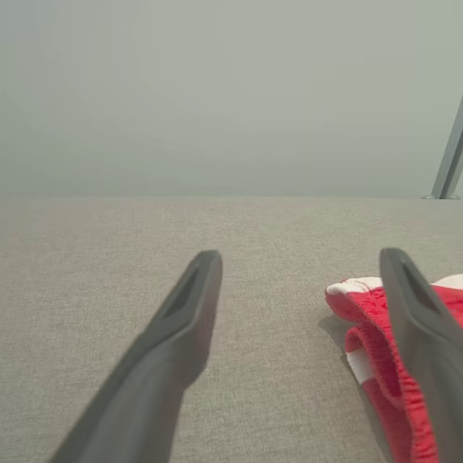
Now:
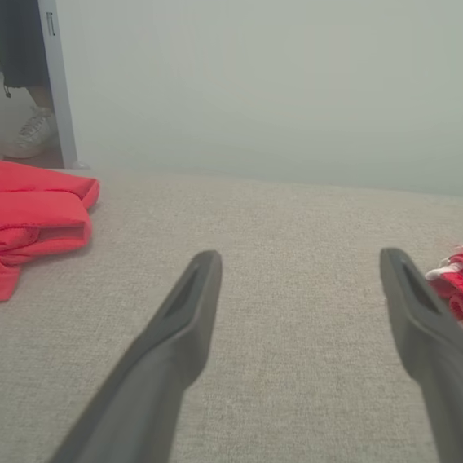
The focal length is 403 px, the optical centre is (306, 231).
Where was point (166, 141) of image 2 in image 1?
[27, 153]
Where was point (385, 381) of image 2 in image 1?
[256, 454]
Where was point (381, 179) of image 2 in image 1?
[280, 181]
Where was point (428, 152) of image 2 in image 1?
[325, 150]
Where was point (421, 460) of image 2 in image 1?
out of view
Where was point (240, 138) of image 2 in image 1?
[117, 145]
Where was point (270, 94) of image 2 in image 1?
[146, 94]
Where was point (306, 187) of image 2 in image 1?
[183, 202]
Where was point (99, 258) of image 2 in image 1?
out of view
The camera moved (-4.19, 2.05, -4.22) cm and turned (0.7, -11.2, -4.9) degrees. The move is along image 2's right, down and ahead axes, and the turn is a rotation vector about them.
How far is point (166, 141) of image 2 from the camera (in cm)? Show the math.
Match in image 1: (27, 153)
Lens distortion: too large to triangulate
Depth by eye ≈ 75.0 cm
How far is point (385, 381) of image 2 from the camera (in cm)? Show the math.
Match in image 1: (256, 454)
Lens distortion: small
Corrected for the turn = (256, 454) rotated by (-0.7, 11.2, 4.9) degrees = (316, 457)
Disparity in y = 457 - 381 = 76 px
Pixels from centre = 457 - 231 = 226 px
Depth = (focal length × move down - pixels from centre × move ahead) / disparity = (403 × 2.05 - 226 × (-4.22)) / 76 = (826.15 - (-953.72)) / 76 = 1779.87 / 76 = 23.4 cm
